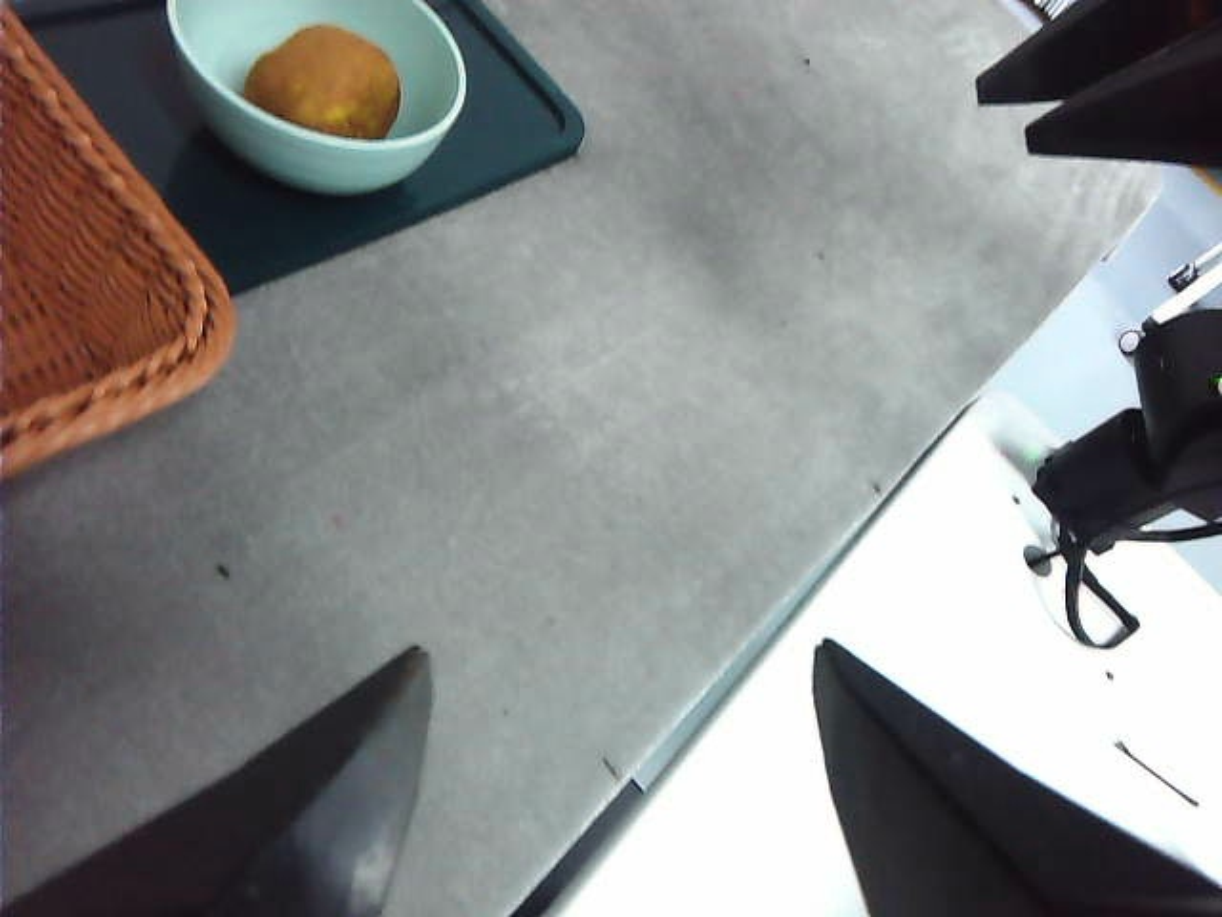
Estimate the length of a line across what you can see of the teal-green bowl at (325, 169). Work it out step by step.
True span ≈ 10.8 cm
Edges: (195, 98), (464, 98)
Span in pixels = 464 - 195 = 269 px
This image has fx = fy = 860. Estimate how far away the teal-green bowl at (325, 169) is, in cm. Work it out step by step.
Distance = focal length × true span / span in pixels = 860 × 10.8 / 269 = 34.5 cm
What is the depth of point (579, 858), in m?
0.314
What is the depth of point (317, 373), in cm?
36.0
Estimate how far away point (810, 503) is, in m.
0.442
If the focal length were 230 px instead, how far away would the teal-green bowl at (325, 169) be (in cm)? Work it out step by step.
Distance = focal length × true span / span in pixels = 230 × 10.8 / 269 = 9.2 cm
